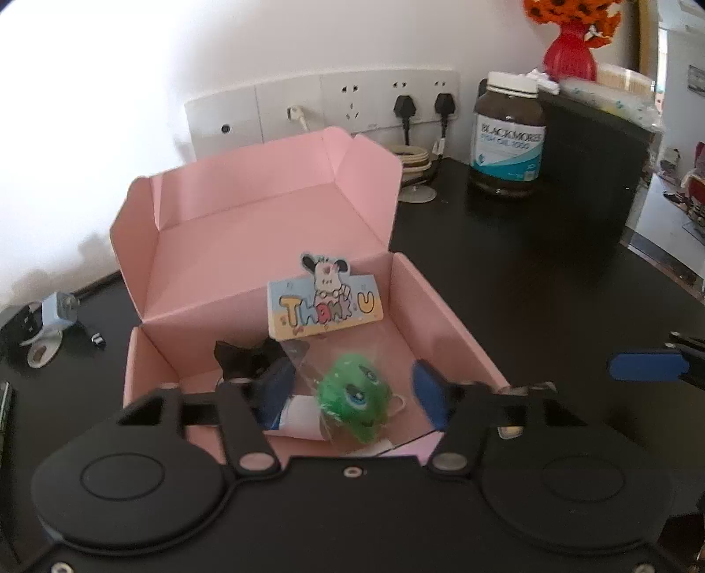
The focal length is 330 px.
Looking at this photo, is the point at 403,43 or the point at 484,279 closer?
the point at 484,279

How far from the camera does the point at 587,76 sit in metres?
0.385

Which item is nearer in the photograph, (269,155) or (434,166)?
(269,155)

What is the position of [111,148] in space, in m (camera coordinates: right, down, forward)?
(-0.269, -0.155, 0.270)

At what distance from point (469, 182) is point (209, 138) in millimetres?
349

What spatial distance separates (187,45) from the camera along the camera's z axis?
254mm

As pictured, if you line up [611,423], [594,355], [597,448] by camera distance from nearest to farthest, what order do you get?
[597,448], [611,423], [594,355]

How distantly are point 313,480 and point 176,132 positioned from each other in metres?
0.380

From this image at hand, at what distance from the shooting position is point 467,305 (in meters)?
0.254

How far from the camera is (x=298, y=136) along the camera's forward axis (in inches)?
10.94

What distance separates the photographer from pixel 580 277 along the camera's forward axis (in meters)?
0.271

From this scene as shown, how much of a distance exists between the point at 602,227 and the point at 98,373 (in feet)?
1.930

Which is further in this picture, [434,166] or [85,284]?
[434,166]

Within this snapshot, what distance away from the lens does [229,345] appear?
0.191m

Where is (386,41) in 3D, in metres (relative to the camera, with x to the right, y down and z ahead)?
(0.048, -0.345, 0.367)

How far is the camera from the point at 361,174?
23.7cm

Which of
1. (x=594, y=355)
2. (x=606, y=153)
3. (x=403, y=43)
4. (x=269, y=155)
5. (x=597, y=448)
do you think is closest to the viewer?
(x=597, y=448)

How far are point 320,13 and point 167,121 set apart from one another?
0.228 meters

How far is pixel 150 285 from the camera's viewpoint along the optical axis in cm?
19.5

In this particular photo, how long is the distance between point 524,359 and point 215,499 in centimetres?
21.9

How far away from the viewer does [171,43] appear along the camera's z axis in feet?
0.797

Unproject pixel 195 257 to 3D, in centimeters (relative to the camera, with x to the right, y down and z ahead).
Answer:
(-11.1, -2.1, 21.4)

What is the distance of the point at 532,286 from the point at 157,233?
0.330m
